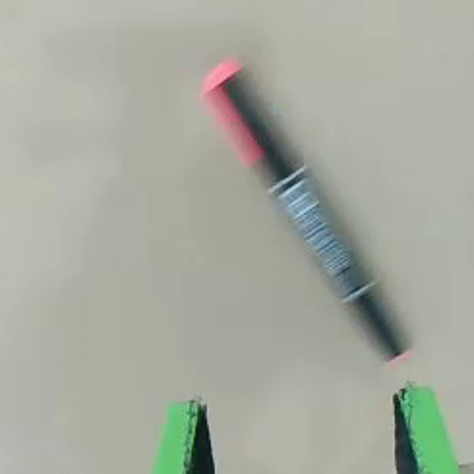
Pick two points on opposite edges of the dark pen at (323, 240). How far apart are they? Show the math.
Actual size ≈ 13.3 cm
Edges: (214, 70), (399, 358)
Size in the image = √((399 − 214)² + (358 − 70)²) = 342 px
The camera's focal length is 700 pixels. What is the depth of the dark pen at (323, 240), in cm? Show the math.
Distance = focal length × actual size ÷ size in the image = 700 × 13.3 ÷ 342 = 27.2 cm
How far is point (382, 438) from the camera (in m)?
0.294
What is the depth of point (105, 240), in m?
0.272
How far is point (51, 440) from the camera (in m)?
0.299
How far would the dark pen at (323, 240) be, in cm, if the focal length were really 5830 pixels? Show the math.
Distance = focal length × actual size ÷ size in the image = 5830 × 13.3 ÷ 342 = 226.7 cm
